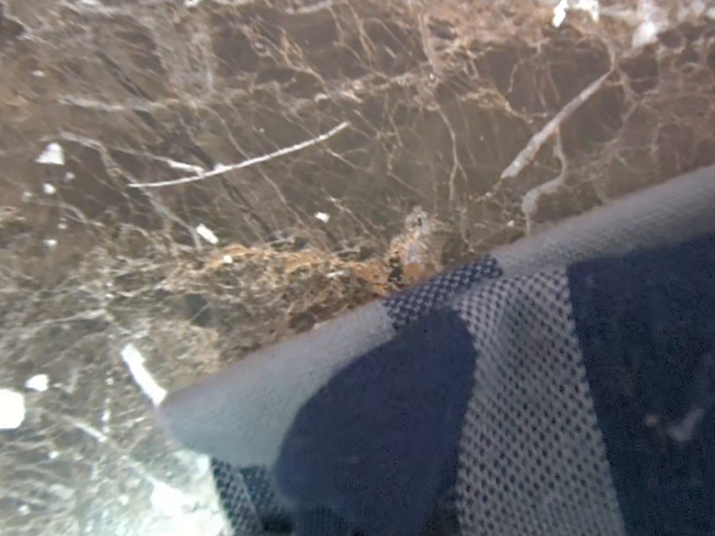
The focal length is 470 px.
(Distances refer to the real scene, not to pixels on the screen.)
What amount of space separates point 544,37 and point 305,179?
0.272 ft

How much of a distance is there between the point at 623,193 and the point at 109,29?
16.1 cm

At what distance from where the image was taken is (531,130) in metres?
0.137

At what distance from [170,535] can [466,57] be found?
0.157m

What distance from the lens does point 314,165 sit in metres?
0.141

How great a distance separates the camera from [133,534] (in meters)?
0.144

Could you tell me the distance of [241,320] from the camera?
14.2 centimetres

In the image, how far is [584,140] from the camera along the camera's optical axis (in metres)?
0.136

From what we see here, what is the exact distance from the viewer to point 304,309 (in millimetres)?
141

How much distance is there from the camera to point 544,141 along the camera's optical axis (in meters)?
0.137

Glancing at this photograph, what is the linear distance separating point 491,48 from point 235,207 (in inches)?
3.51

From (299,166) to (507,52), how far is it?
0.232 ft

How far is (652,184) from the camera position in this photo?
13.4cm

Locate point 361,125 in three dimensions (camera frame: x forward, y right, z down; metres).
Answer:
(0.140, 0.002, -0.040)

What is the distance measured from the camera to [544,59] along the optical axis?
0.137 m

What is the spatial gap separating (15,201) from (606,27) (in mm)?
184

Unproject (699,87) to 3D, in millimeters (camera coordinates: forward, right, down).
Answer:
(134, 105, -51)

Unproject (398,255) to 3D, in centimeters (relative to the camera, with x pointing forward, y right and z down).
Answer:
(13.9, 1.3, -0.4)
